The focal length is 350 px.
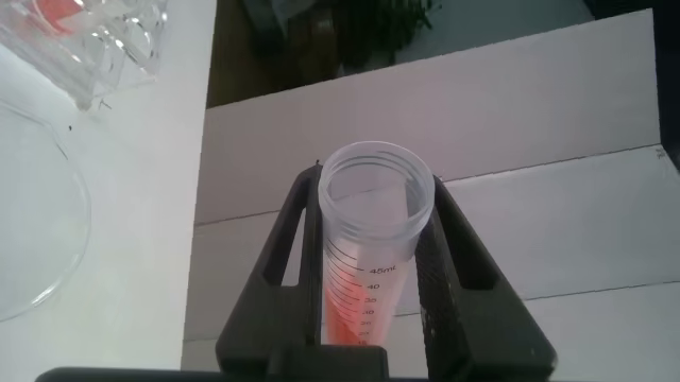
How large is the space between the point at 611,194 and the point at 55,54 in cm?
135.9

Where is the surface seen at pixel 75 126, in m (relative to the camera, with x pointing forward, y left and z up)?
(0.271, 0.207, 0.054)

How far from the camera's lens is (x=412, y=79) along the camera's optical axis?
1110 mm

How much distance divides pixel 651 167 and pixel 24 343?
1.51 m

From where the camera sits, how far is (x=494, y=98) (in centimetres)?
110.7

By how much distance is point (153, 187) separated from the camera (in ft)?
1.14

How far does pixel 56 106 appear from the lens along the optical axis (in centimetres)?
25.7

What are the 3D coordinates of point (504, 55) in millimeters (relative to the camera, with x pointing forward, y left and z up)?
(1073, -523, 437)

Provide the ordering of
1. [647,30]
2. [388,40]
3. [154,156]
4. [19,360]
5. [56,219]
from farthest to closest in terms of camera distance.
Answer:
[388,40] > [647,30] > [154,156] > [56,219] > [19,360]

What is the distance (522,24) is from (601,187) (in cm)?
301.0

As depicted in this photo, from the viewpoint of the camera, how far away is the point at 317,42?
3331mm

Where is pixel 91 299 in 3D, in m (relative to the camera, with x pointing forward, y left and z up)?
(0.254, 0.183, -0.078)

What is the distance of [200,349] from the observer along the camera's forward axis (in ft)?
3.35

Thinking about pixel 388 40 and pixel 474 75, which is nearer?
pixel 474 75

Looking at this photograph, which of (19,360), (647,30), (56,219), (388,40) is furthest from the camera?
(388,40)

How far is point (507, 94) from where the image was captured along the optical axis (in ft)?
3.62

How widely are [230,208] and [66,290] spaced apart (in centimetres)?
104.0

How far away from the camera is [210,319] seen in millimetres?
1095

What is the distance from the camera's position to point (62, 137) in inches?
10.12

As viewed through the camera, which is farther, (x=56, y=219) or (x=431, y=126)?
(x=431, y=126)

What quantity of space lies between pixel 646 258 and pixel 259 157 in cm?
122.4

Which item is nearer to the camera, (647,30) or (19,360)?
(19,360)

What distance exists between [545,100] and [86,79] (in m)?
1.22
